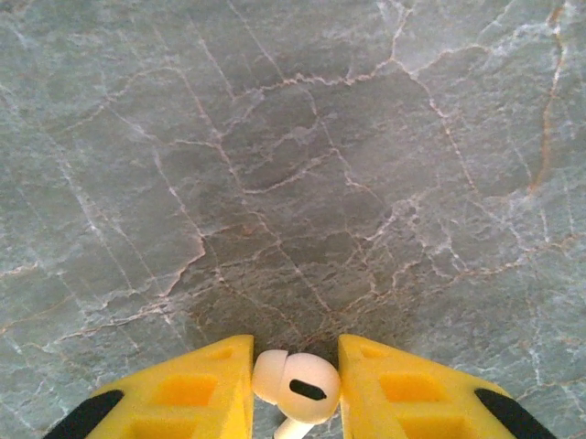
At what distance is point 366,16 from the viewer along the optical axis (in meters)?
0.070

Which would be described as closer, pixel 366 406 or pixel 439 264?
pixel 366 406

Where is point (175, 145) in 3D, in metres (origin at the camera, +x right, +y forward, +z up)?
(-0.027, 0.078, 0.015)

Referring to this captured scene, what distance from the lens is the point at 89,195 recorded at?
0.268 ft

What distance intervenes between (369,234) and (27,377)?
10.0 cm

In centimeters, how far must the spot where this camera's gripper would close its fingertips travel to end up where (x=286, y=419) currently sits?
2.2

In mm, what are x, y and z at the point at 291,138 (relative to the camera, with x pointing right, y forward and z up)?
(-1, 77, 17)

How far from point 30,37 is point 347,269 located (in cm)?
8.4

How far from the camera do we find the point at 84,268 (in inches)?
3.44

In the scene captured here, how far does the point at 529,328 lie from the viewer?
9.0 cm

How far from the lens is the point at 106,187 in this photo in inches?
3.20

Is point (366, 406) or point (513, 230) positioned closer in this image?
point (366, 406)

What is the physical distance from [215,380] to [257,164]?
4.5 cm

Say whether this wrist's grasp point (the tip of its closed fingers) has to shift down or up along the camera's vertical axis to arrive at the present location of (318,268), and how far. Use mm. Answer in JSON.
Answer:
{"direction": "up", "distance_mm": 23}

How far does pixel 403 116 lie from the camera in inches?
2.98

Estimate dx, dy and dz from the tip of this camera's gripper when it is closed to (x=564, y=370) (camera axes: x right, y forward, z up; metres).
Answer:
(0.070, 0.001, -0.006)

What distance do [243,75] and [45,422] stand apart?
0.111 metres

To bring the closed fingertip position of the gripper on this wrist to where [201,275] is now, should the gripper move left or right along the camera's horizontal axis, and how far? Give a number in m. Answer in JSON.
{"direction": "left", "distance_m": 0.024}

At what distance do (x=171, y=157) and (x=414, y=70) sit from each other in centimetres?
5.5

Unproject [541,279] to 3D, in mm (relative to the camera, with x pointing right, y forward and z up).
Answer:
(60, 86, -15)

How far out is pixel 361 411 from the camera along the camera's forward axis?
6.6 centimetres

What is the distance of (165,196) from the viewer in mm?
81

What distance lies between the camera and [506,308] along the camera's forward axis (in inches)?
3.49
